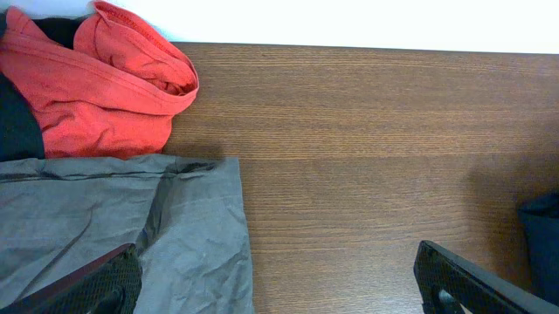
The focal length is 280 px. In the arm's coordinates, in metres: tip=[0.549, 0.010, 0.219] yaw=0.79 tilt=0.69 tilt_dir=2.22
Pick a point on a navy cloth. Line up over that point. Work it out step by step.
Navy cloth: at (538, 212)
Going straight down, the gripper lands at: (254, 233)
Gap right in the picture ≈ 0.349 m
Gap up in the picture ≈ 0.029 m
Picture right, in the arm's axes = (cos(yaw), sin(yaw)) = (cos(0.79), sin(0.79)) = (0.704, 0.710)
Picture up, in the arm's axes = (-sin(yaw), cos(yaw)) = (-0.710, 0.704)
Move = gap right × picture right + gap up × picture up = 0.349 × (0.704, 0.710) + 0.029 × (-0.710, 0.704) = (0.225, 0.268) m
Target = tip + move = (0.549, 0.010) + (0.225, 0.268) = (0.774, 0.278) m
Distance to move = √(0.225² + 0.268²) = 0.350 m
Lined up to begin with (within 0.02 m)? 0.350 ≥ 0.02, so no
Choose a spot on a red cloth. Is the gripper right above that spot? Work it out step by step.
Red cloth: at (107, 90)
Going straight down, the gripper lands at: (254, 233)
Gap right in the picture ≈ -0.158 m
Gap up in the picture ≈ 0.142 m
Picture right, in the arm's axes = (cos(yaw), sin(yaw)) = (cos(0.79), sin(0.79)) = (0.704, 0.710)
Picture up, in the arm's axes = (-sin(yaw), cos(yaw)) = (-0.710, 0.704)
Move = gap right × picture right + gap up × picture up = -0.158 × (0.704, 0.710) + 0.142 × (-0.710, 0.704) = (-0.212, -0.012) m
Target = tip + move = (0.549, 0.010) + (-0.212, -0.012) = (0.337, -0.002) m
Distance to move = √((-0.212)² + (-0.012)²) = 0.212 m
Lined up (within 0.02 m)? 0.212 ≥ 0.02, so no
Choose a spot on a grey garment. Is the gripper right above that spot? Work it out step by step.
Grey garment: at (84, 205)
Going straight down, the gripper lands at: (254, 233)
Gap right in the picture ≈ -0.160 m
Gap up in the picture ≈ 0.025 m
Picture right, in the arm's axes = (cos(yaw), sin(yaw)) = (cos(0.79), sin(0.79)) = (0.704, 0.710)
Picture up, in the arm's axes = (-sin(yaw), cos(yaw)) = (-0.710, 0.704)
Move = gap right × picture right + gap up × picture up = -0.160 × (0.704, 0.710) + 0.025 × (-0.710, 0.704) = (-0.130, -0.096) m
Target = tip + move = (0.549, 0.010) + (-0.130, -0.096) = (0.419, -0.086) m
Distance to move = √((-0.130)² + (-0.096)²) = 0.162 m
Lined up (within 0.02 m)? 0.162 ≥ 0.02, so no
